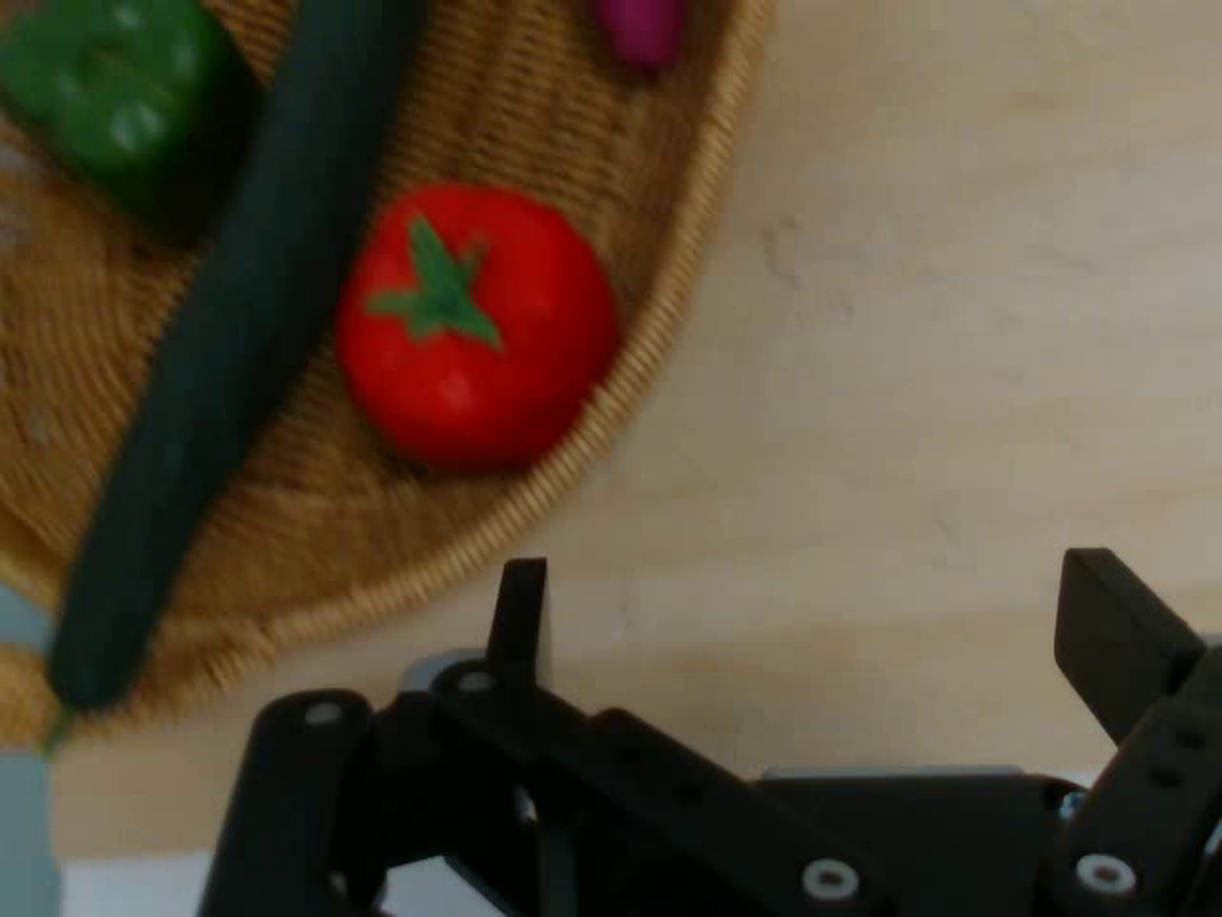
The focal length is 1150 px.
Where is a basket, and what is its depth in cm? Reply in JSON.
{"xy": [329, 539], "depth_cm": 36.0}
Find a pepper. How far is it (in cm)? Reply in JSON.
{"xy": [138, 90], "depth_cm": 33.3}
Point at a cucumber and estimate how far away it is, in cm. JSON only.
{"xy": [252, 316], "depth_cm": 31.4}
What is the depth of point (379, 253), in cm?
31.4
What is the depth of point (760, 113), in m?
0.368
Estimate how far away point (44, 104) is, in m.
0.333
